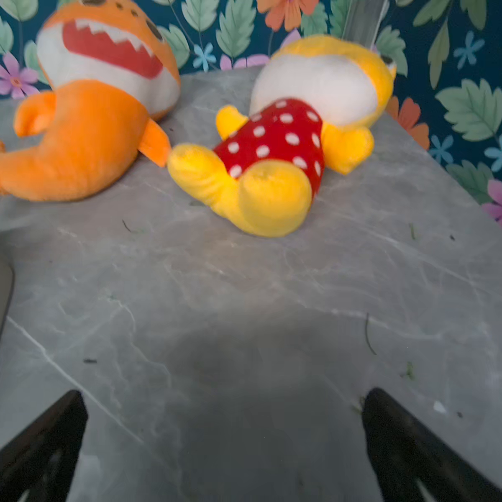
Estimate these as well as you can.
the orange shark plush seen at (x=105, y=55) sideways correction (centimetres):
left by 9.0
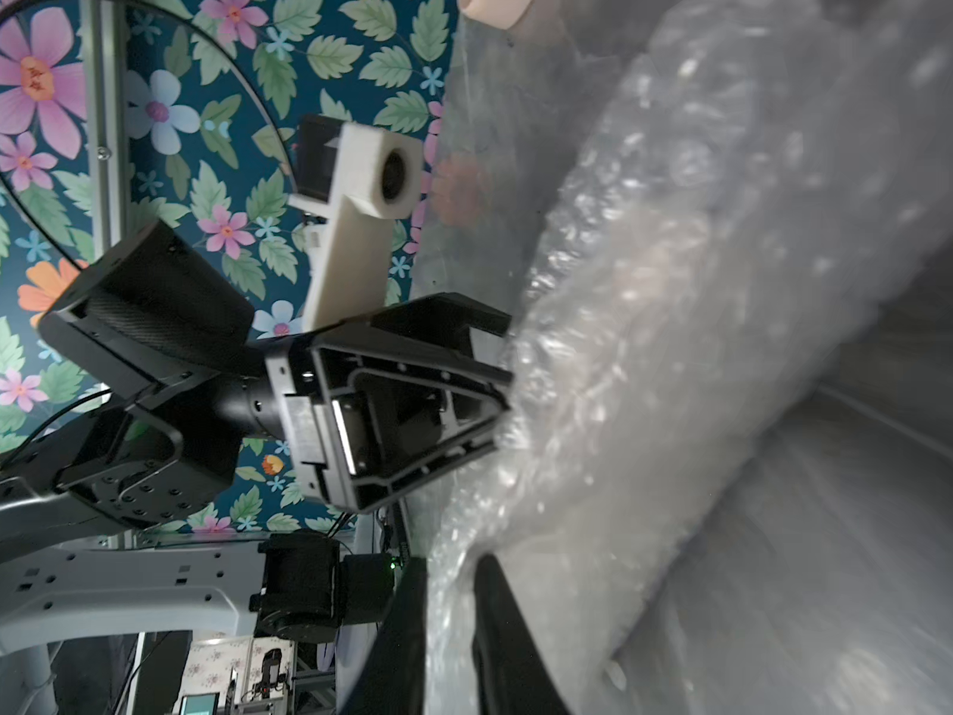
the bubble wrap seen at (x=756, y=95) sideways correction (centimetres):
right by 4.5
